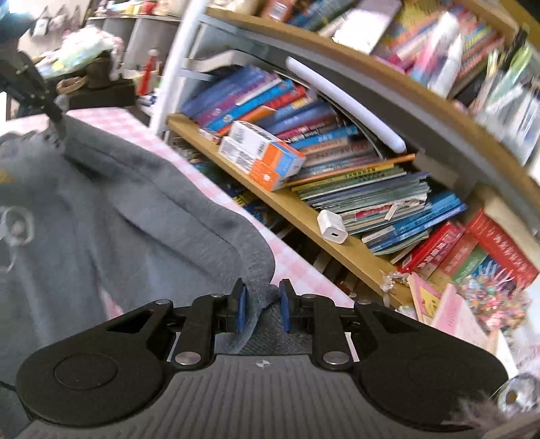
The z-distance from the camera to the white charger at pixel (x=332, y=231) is 39.8 cm.
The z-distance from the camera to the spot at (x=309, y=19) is 35.6 cm.
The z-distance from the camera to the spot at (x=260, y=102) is 47.6 cm.
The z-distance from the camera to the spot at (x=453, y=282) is 39.6 cm.
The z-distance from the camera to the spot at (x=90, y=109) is 53.6 cm.
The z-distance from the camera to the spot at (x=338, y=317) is 7.7 cm.
